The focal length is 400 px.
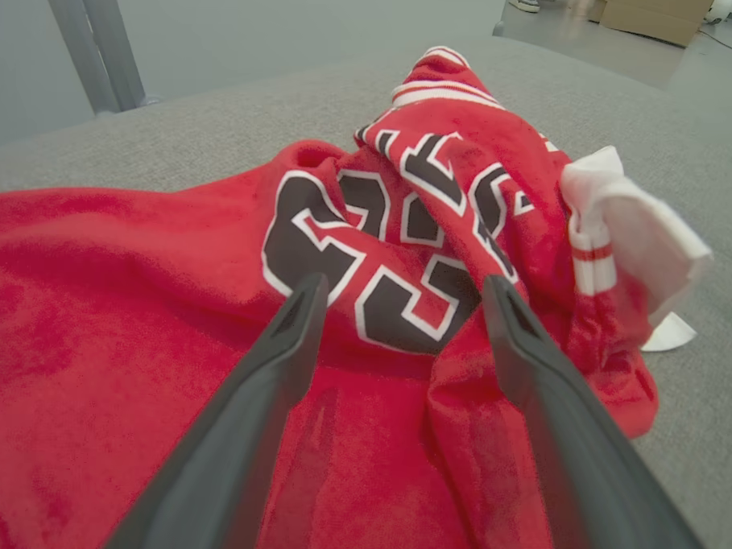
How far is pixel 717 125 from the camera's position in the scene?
1.209 feet

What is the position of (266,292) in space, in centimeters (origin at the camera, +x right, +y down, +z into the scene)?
(-3.2, 0.6, 13.0)

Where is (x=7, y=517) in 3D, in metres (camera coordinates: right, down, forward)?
(-0.096, 0.065, 0.106)

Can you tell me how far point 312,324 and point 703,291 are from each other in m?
0.23

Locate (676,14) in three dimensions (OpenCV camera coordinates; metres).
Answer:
(1.843, -1.555, 2.105)

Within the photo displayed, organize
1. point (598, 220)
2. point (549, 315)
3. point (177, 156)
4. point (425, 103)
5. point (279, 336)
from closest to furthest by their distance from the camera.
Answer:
1. point (279, 336)
2. point (598, 220)
3. point (549, 315)
4. point (425, 103)
5. point (177, 156)

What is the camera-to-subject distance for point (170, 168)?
0.758 ft

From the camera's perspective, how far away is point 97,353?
0.468ft

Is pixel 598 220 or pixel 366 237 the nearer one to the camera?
pixel 598 220

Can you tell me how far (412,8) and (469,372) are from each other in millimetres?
926

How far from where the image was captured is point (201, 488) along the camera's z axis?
60mm

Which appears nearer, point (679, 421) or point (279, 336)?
point (279, 336)

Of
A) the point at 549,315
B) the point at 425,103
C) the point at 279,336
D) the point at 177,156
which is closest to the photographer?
the point at 279,336

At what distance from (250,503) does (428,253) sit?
96 millimetres

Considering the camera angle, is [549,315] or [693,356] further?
[693,356]

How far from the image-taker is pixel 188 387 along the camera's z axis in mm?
138

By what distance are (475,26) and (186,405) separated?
1.16 m

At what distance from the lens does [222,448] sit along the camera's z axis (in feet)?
0.21

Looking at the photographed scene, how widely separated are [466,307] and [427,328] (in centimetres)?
1.6

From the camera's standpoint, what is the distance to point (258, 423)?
2.77 inches

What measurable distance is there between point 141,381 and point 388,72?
343 millimetres

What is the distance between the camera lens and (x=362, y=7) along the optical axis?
28.85 inches

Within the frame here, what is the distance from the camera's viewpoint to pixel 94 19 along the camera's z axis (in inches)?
18.84
